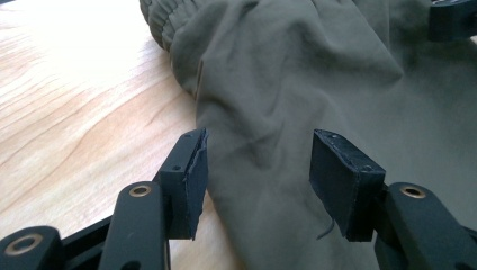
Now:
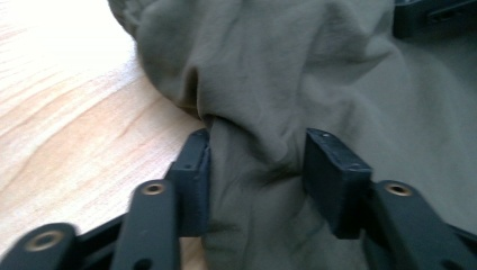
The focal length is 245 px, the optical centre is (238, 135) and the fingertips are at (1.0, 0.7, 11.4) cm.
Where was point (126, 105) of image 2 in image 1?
[152, 101]
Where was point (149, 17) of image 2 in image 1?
[179, 37]
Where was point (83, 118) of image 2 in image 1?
[120, 110]
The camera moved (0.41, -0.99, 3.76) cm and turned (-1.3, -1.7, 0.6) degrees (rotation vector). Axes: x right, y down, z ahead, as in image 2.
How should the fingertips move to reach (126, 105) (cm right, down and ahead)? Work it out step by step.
Same point in image 1: (152, 101)
Lens distortion: small
With the camera's turn undone = (152, 101) rotated by (1.3, 1.7, -0.6) degrees = (159, 97)
Shift in x = 159 - 126 = 33 px
Pixels from centre = 159 - 238 = -79 px
Depth = (focal length * move right - pixels from centre * move ahead) / shift = (245 * 0.41 - (-79) * 3.76) / 33 = (100.45 - (-297.04)) / 33 = 397.49 / 33 = 12.0 cm
Right of the camera = (x - centre x) * depth / focal length = (126 - 238) * 12.0 / 245 = -5.5 cm
Down from the camera = (y - centre y) * depth / focal length = (105 - 135) * 12.0 / 245 = -1.5 cm
From the fingertips = (right, down, depth) - fingertips = (-5.5, -1.5, 12.0) - (1.0, 0.7, 11.4) = (-6.5, -2.2, 0.6) cm
Would closing now pinch that exact spot? no
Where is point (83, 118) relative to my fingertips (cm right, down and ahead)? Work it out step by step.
Same point in image 1: (120, 110)
Lens distortion: small
With the camera's turn undone = (120, 110) rotated by (1.3, 1.7, -0.6) degrees = (128, 106)
Shift in x = 128 - 83 = 45 px
Pixels from centre = 128 - 238 = -110 px
Depth = (focal length * move right - pixels from centre * move ahead) / shift = (245 * 0.41 - (-110) * 3.76) / 45 = (100.45 - (-413.6)) / 45 = 514.05 / 45 = 11.4 cm
Right of the camera = (x - centre x) * depth / focal length = (83 - 238) * 11.4 / 245 = -7.2 cm
Down from the camera = (y - centre y) * depth / focal length = (118 - 135) * 11.4 / 245 = -0.8 cm
From the fingertips = (right, down, depth) - fingertips = (-7.2, -0.8, 11.4) - (1.0, 0.7, 11.4) = (-8.2, -1.5, 0.0) cm
Would closing now pinch that exact spot? no
